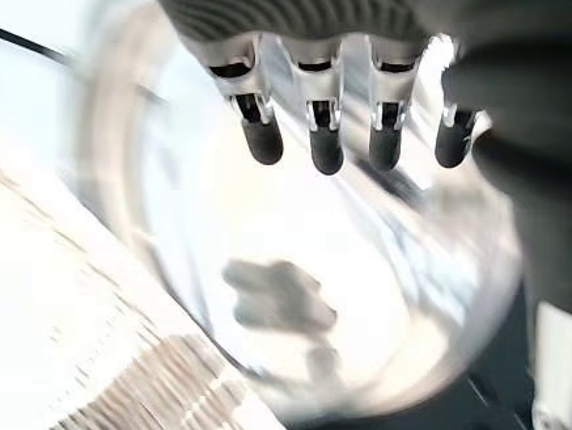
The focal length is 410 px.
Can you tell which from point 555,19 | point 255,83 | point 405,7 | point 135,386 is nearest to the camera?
point 555,19

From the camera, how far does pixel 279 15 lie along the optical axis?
0.081 m

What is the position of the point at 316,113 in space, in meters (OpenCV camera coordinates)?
(0.012, -0.037, 0.158)

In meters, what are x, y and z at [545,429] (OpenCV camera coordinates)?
(0.049, 0.040, 0.068)

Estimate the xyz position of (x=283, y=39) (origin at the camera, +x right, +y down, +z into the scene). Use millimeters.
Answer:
(0, -39, 101)

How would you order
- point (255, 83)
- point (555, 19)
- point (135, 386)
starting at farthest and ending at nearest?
1. point (135, 386)
2. point (255, 83)
3. point (555, 19)

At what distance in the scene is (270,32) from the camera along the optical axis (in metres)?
0.089

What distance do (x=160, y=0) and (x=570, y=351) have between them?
9.7 centimetres

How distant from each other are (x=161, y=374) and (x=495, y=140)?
0.184 meters

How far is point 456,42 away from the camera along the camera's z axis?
6.1 centimetres

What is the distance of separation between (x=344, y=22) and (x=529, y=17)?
3.6 centimetres

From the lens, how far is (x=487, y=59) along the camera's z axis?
0.055 metres

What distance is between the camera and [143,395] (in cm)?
19.6

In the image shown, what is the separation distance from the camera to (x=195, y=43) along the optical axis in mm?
100

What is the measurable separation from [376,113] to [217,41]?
0.264 feet

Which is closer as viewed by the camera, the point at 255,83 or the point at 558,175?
the point at 558,175

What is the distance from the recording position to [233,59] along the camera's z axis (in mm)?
109

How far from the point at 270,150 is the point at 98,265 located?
104 mm

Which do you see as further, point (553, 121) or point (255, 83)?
point (255, 83)

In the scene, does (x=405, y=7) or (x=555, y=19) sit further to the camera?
(x=405, y=7)

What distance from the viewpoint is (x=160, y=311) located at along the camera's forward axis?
19.8cm

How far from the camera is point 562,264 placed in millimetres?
55
